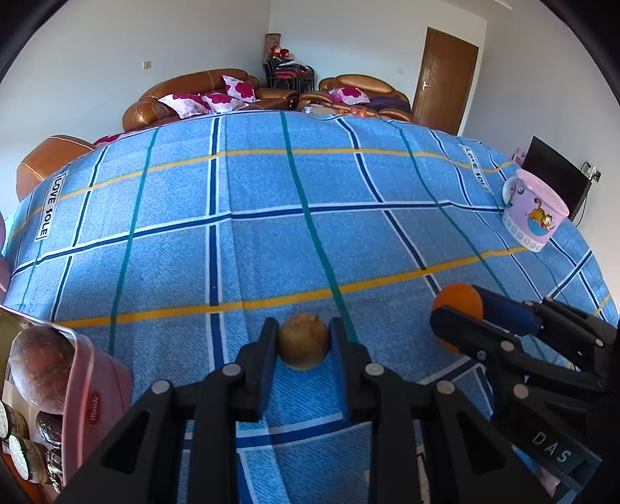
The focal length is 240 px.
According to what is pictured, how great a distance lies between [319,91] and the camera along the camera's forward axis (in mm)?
2631

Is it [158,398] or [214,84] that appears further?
[214,84]

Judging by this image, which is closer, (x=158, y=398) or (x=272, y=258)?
(x=158, y=398)

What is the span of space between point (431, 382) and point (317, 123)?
0.277 m

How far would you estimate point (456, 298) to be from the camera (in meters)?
0.110

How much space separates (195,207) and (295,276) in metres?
0.106

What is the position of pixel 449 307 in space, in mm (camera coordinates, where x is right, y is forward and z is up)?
(76, 104, -22)

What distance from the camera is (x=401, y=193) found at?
230 millimetres

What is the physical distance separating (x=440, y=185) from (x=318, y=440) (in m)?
0.296

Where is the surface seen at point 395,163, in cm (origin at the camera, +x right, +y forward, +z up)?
(10.9, 24.7, 12.0)

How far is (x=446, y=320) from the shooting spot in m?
0.104

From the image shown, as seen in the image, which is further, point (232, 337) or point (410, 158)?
point (410, 158)

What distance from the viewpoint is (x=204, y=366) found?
113mm

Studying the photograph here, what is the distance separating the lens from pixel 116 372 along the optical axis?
8.3cm

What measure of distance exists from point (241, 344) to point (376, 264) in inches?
4.32

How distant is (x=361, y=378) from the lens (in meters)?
0.075

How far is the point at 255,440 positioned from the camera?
89 millimetres

